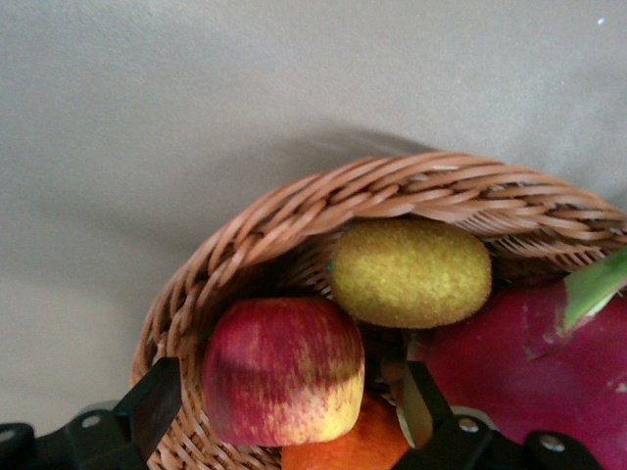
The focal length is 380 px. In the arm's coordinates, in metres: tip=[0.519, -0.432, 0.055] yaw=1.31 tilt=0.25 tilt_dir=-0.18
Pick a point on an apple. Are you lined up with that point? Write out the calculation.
Apple: pixel (285, 370)
Where the gripper would land: (292, 382)
Gap right in the picture: about -0.001 m
Gap up in the picture: about 0.020 m
Picture right, in the arm's axes = (cos(yaw), sin(yaw)) = (cos(1.31), sin(1.31)) = (0.258, 0.966)
Picture up, in the arm's axes = (-sin(yaw), cos(yaw)) = (-0.966, 0.258)
Move = gap right * picture right + gap up * picture up = -0.001 * (0.258, 0.966) + 0.020 * (-0.966, 0.258) = (-0.020, 0.004) m
Target = tip + move = (0.519, -0.432) + (-0.020, 0.004) = (0.499, -0.428) m
Distance to move = sqrt((-0.020)^2 + 0.004^2) = 0.02040 m
Lined up (within 0.02 m)? 0.02040 >= 0.02, so no
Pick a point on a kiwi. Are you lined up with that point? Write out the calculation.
Kiwi: pixel (410, 271)
Where the gripper would land: (292, 382)
Gap right in the picture: about 0.047 m
Gap up in the picture: about 0.054 m
Picture right, in the arm's axes = (cos(yaw), sin(yaw)) = (cos(1.31), sin(1.31)) = (0.258, 0.966)
Picture up, in the arm's axes = (-sin(yaw), cos(yaw)) = (-0.966, 0.258)
Move = gap right * picture right + gap up * picture up = 0.047 * (0.258, 0.966) + 0.054 * (-0.966, 0.258) = (-0.040, 0.059) m
Target = tip + move = (0.519, -0.432) + (-0.040, 0.059) = (0.479, -0.373) m
Distance to move = sqrt((-0.040)^2 + 0.059^2) = 0.071 m
Lined up (within 0.02 m)? 0.071 >= 0.02, so no
